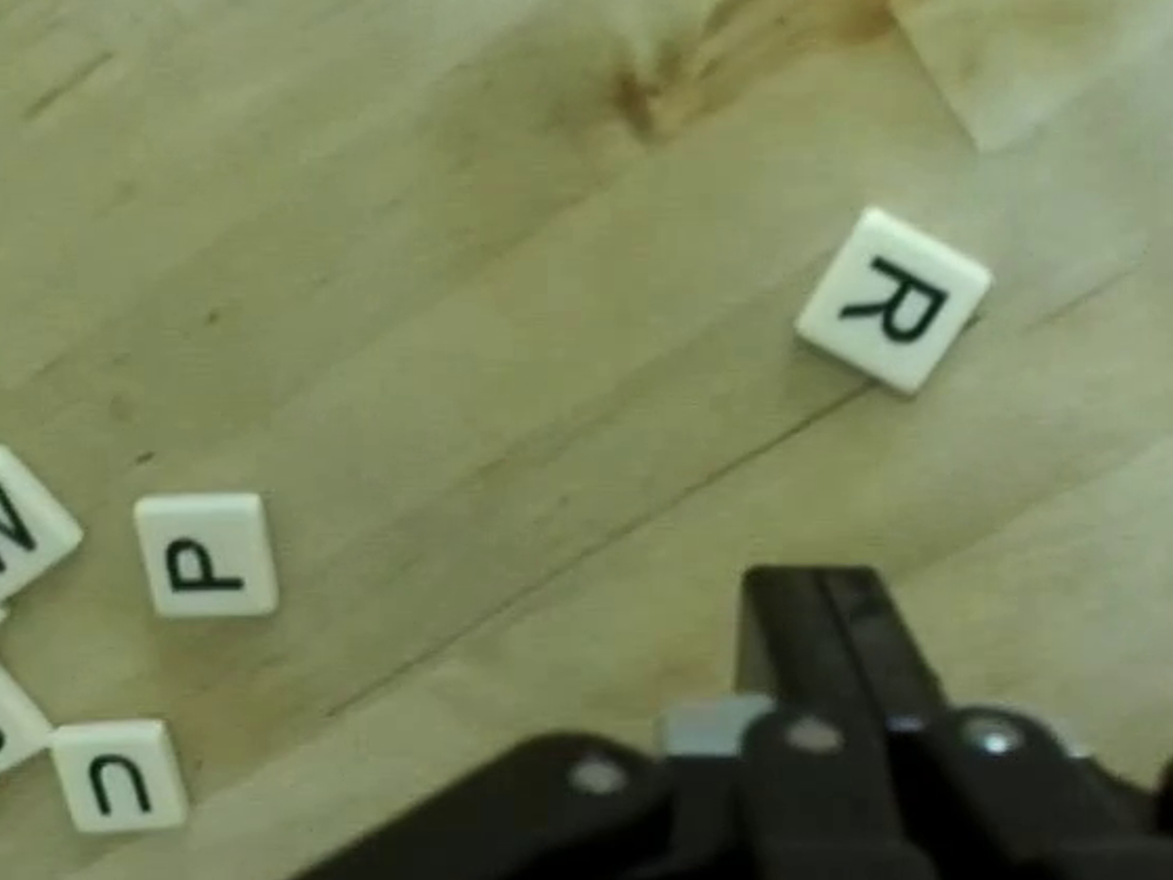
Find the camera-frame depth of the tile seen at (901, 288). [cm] Approx. 20.0 cm.
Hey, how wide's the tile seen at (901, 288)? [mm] Approx. 19 mm.
